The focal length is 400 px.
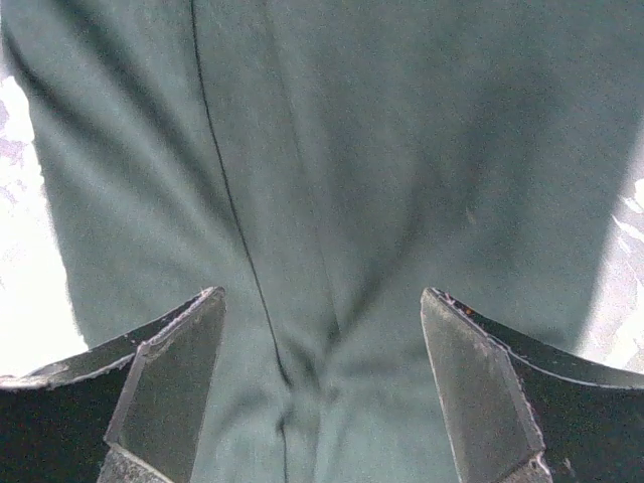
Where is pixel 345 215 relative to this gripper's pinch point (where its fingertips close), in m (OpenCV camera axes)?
(0.011, -0.034, 0.038)

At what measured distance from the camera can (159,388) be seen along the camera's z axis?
0.301 ft

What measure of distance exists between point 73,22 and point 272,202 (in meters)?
0.12

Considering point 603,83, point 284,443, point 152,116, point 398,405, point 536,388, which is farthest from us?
point 284,443

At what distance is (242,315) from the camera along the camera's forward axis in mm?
215

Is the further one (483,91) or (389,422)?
(389,422)

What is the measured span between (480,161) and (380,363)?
0.374ft

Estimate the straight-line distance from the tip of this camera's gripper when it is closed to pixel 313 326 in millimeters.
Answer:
65

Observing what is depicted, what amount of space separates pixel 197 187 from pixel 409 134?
0.10 metres

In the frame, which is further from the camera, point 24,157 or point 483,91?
point 24,157

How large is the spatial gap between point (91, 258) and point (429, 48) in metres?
0.20

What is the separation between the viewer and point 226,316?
216mm

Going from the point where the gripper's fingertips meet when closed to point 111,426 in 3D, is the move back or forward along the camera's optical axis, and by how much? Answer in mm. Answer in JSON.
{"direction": "back", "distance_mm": 78}

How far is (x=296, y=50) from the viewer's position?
166 mm

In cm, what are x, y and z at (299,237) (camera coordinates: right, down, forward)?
(-1.3, -0.4, 19.4)

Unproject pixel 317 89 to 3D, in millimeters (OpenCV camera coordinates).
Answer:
(-4, -68, 170)

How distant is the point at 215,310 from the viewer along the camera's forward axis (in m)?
0.14

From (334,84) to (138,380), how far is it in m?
0.14

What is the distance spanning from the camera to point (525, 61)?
15.3 cm

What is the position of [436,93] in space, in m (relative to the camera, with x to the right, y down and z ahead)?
(0.046, -0.063, 0.162)

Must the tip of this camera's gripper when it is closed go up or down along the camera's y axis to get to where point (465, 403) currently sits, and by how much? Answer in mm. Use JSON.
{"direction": "down", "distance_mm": 22}

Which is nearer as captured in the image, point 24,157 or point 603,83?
point 603,83

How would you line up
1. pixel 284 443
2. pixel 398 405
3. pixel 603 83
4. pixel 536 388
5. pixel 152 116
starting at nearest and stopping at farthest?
pixel 536 388, pixel 603 83, pixel 152 116, pixel 398 405, pixel 284 443

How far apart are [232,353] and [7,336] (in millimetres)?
152

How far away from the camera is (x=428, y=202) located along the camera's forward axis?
17.9 cm

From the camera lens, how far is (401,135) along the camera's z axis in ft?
0.56

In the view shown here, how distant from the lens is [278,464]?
24.1 cm
